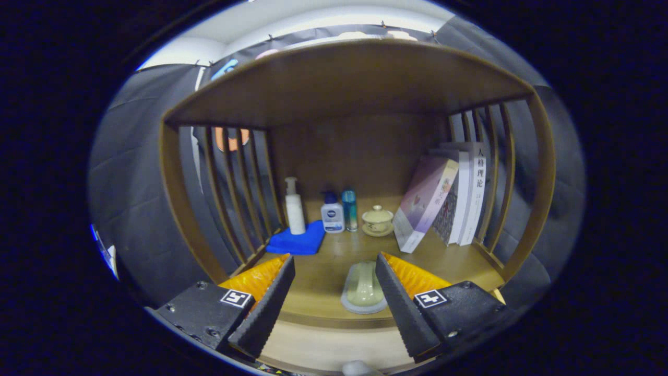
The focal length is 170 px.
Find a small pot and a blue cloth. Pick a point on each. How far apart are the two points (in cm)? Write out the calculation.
Small pot: at (377, 218), depth ≈ 41.9 cm
Blue cloth: at (286, 243), depth ≈ 39.4 cm
Gap across the image ≈ 24.3 cm
Depth gap = 41.9 - 39.4 = 2.5 cm
Total distance = sqrt(gap across the image^2 + depth gap^2) = sqrt(24.3^2 + 2.5^2) = 24.4 cm
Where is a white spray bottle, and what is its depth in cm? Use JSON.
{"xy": [293, 200], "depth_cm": 45.6}
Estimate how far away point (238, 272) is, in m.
0.27
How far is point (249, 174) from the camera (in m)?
0.40
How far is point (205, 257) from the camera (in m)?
0.20
